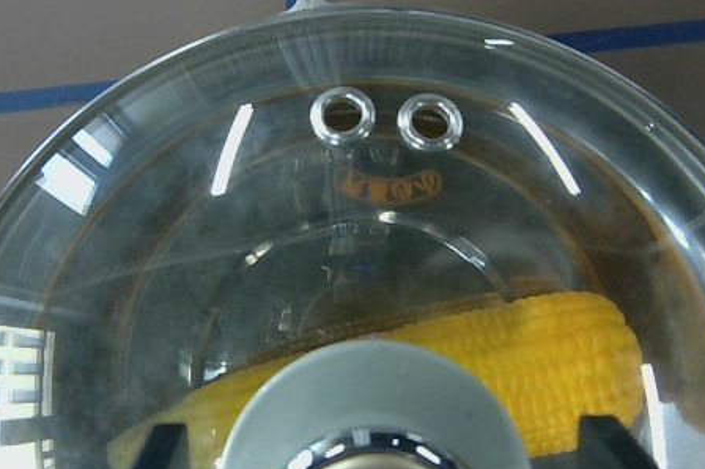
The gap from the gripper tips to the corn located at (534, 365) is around 3.4 inches.
